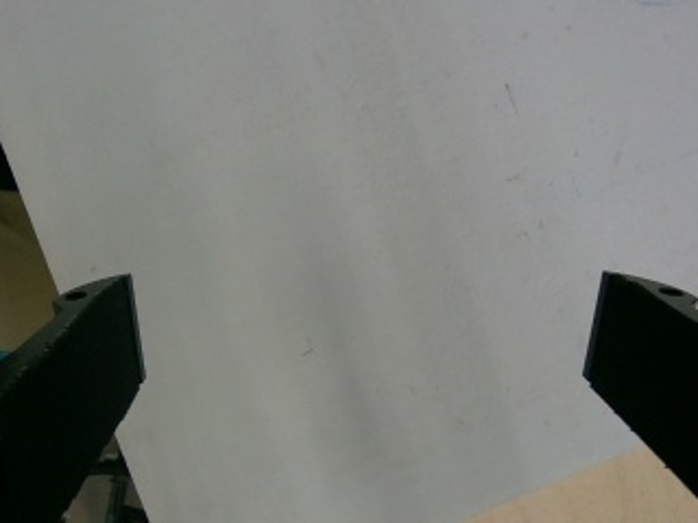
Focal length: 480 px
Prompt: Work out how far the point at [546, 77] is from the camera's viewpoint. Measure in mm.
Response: 240

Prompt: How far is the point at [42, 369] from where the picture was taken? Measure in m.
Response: 0.064

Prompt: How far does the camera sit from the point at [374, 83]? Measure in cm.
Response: 23.2

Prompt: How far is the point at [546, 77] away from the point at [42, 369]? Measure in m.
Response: 0.249

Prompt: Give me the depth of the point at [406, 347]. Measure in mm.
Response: 232

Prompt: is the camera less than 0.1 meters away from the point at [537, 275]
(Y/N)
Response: N

